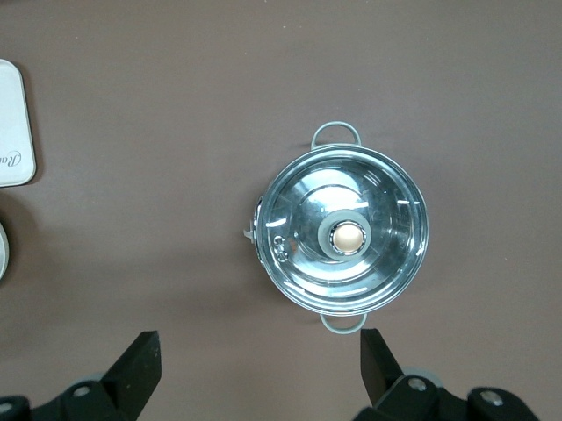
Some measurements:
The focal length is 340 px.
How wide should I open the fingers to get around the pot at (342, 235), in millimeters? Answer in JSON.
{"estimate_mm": 245}

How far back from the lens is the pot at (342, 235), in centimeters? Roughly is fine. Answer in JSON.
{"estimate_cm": 44}

